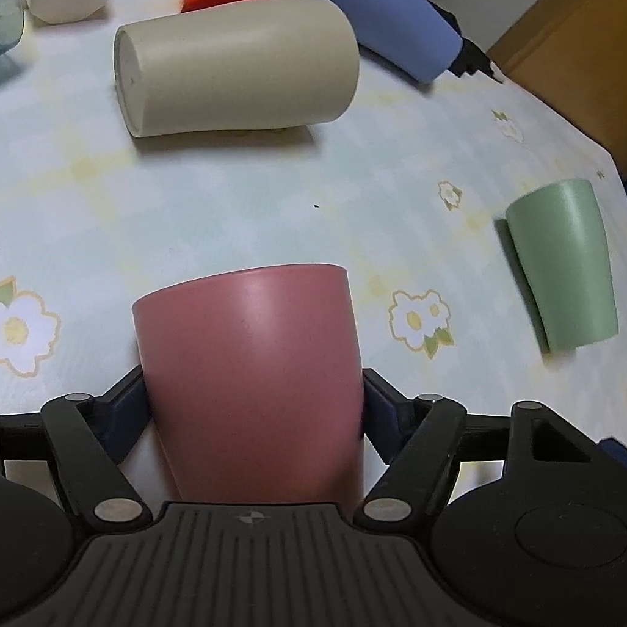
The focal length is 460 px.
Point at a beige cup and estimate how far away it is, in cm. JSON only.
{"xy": [256, 63], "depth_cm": 18.2}
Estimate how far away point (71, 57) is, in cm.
21.1
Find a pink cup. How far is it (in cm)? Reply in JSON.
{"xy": [249, 361], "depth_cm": 11.1}
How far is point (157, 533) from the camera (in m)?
0.056
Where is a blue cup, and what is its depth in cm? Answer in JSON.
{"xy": [391, 19], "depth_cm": 27.8}
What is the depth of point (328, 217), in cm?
23.5
